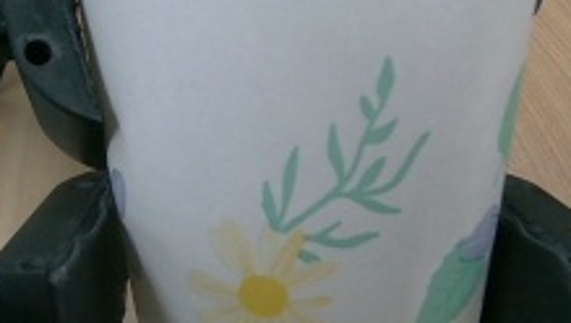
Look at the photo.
> Judging from the image, how far is the surface at (561, 217) from the surface at (233, 175)?
approx. 0.047m
> What's the camera's distance to the surface at (517, 266)?
approx. 0.078m
> What depth would a depth sensor at the camera report for the surface at (329, 204)?
approx. 0.062m
> What distance separates the surface at (462, 300) from the camera?
approx. 0.074m
> depth of the surface at (561, 217)
approx. 0.080m
> What distance separates the surface at (71, 285) from the camera?
approx. 0.063m
> Check: the surface at (207, 248) nearer than 0.034m to camera? True or false?
false
